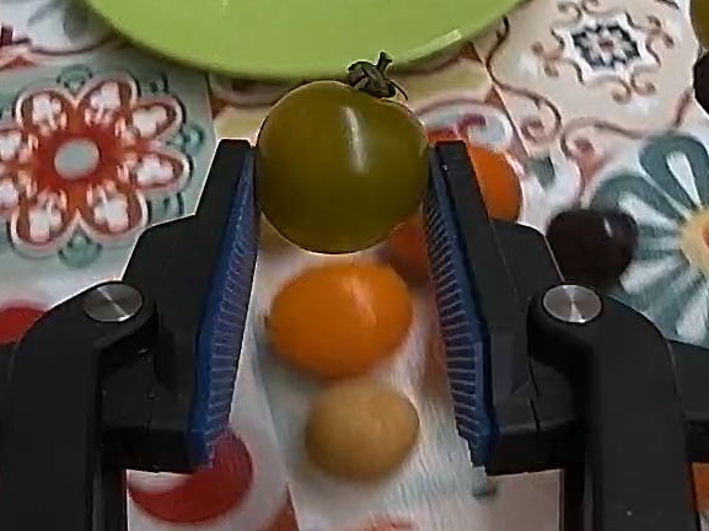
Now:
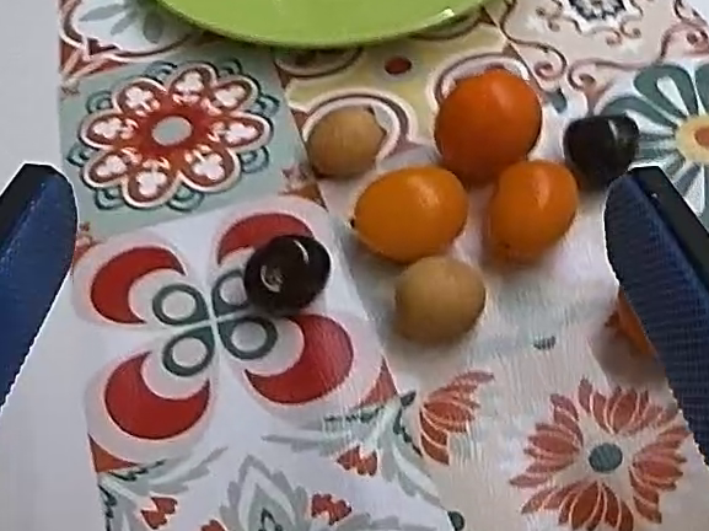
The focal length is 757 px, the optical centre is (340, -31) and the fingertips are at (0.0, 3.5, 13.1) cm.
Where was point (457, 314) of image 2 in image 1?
[382, 446]
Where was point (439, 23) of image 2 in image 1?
[411, 55]
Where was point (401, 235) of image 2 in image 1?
[324, 344]
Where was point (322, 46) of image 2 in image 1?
[258, 73]
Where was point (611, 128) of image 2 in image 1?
[605, 226]
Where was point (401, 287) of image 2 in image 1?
[318, 406]
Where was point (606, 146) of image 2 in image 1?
[597, 248]
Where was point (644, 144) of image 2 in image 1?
[643, 243]
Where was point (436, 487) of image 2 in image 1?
out of view
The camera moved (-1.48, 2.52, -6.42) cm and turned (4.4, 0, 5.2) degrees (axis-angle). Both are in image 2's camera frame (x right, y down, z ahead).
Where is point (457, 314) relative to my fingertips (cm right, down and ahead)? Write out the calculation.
In image 1: (382, 446)
Lens distortion: too large to triangulate
Depth ~ 20.8 cm
Right of the camera ~ 3.5 cm
Down from the camera ~ 10.3 cm
From the fingertips = (right, down, depth) - fingertips = (3.5, 10.3, 20.8) - (0.0, 3.5, 13.1) = (3.5, 6.8, 7.7) cm
Between the fingers? no
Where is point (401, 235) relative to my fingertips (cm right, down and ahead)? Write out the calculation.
In image 1: (324, 344)
Lens distortion: too large to triangulate
Depth ~ 23.2 cm
Right of the camera ~ 1.9 cm
Down from the camera ~ 8.5 cm
From the fingertips = (right, down, depth) - fingertips = (1.9, 8.5, 23.2) - (0.0, 3.5, 13.1) = (1.9, 5.0, 10.1) cm
Between the fingers? no
